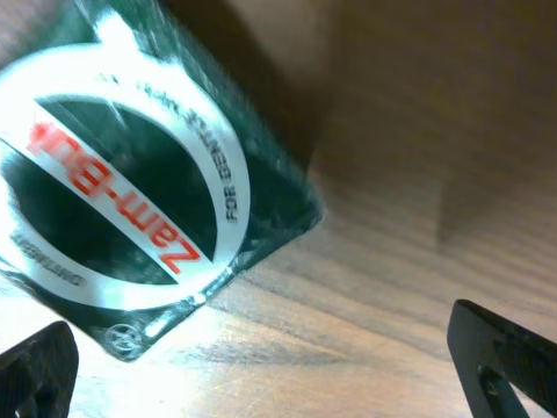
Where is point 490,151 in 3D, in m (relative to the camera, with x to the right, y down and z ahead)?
(0.059, -0.016, 0.109)

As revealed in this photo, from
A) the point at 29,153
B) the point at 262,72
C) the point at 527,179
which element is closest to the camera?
the point at 29,153

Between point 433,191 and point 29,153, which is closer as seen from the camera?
point 29,153

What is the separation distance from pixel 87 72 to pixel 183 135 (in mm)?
20

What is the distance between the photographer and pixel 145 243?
8.0 centimetres

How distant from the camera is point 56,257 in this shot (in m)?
0.078

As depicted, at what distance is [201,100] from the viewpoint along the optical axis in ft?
0.232

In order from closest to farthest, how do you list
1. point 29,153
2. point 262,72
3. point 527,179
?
point 29,153, point 262,72, point 527,179

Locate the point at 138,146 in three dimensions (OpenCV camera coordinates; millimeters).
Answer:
(-27, -12, 72)

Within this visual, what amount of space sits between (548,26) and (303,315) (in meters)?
0.101

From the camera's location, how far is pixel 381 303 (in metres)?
0.123

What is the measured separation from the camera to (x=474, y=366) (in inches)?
3.42

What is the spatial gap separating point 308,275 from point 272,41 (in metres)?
0.066

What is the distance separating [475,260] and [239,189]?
0.277ft

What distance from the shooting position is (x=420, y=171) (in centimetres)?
10.8

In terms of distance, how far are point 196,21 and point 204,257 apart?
54 mm

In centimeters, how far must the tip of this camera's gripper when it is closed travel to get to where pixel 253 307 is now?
2.2

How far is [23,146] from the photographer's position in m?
0.069

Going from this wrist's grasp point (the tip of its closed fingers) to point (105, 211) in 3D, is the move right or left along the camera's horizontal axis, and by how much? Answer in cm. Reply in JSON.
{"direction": "left", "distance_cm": 2.9}

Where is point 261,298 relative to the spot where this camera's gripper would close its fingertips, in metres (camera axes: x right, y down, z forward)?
(0.002, -0.007, 0.021)

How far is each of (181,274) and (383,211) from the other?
6.0 centimetres

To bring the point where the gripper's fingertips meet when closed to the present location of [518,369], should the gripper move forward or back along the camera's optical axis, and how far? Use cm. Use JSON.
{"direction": "back", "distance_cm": 2.2}

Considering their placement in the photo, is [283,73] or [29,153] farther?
[283,73]

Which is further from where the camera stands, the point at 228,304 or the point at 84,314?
the point at 228,304

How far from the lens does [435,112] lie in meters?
0.102

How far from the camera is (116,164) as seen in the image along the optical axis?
7.2 centimetres

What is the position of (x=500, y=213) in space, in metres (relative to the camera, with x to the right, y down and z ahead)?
(0.066, 0.001, 0.117)
